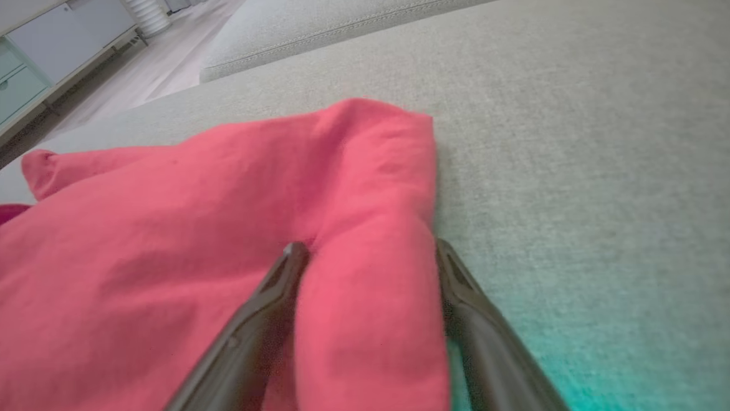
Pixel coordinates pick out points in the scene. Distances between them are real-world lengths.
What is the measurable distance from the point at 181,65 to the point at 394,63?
206.2 centimetres

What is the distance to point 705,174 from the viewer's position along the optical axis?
0.305 feet

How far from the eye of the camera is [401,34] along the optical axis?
244 mm

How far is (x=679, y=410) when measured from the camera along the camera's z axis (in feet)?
0.202

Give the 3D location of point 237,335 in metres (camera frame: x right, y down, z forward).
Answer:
(-0.029, 0.030, 0.067)

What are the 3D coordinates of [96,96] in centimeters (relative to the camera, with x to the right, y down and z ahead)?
(-171.1, -69.5, 194.5)

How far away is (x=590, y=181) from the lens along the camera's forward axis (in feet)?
0.337

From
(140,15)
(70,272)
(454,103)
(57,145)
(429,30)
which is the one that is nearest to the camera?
(70,272)

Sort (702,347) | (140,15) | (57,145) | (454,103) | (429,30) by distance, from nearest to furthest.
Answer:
(702,347), (454,103), (429,30), (57,145), (140,15)

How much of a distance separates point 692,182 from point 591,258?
0.044 m

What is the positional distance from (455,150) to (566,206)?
0.047 meters

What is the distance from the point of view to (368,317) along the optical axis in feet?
0.215

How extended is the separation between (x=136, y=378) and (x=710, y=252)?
0.160 meters

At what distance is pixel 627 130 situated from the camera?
0.113 meters

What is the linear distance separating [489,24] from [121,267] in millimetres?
240

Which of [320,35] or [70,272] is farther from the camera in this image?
[320,35]

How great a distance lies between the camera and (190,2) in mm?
3257

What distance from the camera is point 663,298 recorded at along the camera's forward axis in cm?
7.6

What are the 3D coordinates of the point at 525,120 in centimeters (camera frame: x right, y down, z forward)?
(6.7, -3.5, 13.0)

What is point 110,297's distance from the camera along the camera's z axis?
0.084 m

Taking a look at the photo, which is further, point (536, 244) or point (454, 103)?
point (454, 103)

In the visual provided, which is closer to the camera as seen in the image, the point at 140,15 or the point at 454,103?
the point at 454,103

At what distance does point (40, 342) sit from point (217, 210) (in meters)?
0.062
